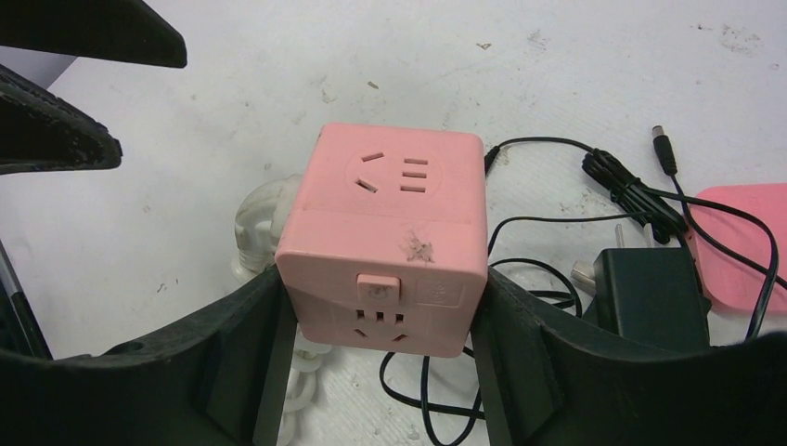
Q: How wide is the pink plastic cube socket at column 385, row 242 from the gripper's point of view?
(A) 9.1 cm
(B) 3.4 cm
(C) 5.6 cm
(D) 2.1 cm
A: (C)
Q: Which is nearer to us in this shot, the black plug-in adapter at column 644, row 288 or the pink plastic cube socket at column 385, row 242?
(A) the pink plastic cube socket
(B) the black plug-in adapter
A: (A)
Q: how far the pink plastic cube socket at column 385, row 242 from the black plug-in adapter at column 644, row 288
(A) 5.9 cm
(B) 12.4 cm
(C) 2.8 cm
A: (B)
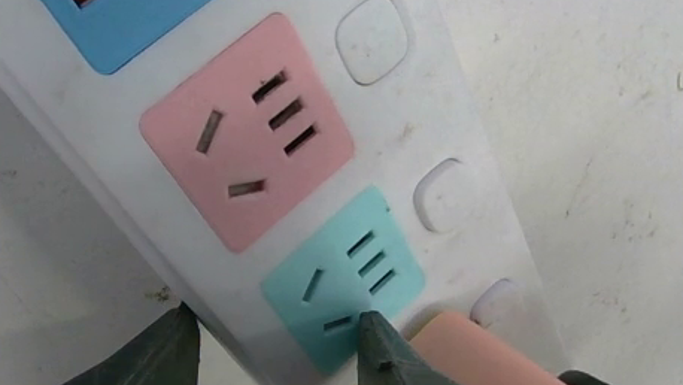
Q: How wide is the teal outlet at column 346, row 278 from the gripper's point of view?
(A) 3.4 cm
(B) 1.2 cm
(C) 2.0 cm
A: (A)
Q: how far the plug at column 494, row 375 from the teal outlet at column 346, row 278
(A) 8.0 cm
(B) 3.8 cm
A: (B)
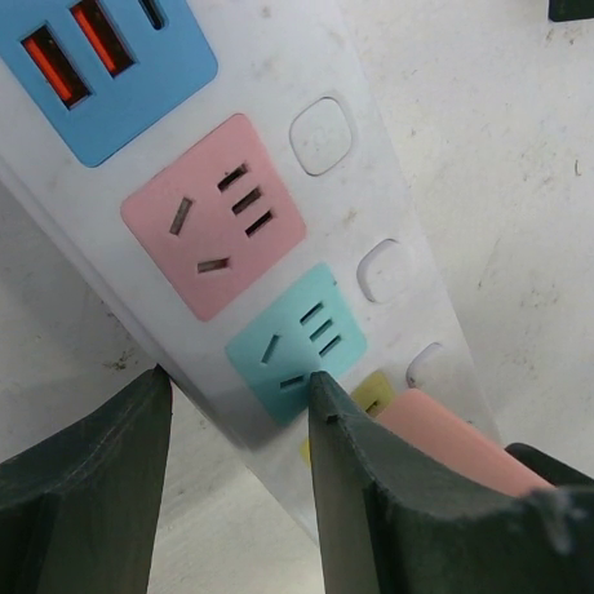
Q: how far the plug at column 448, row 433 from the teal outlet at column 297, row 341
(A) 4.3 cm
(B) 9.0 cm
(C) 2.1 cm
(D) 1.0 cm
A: (A)
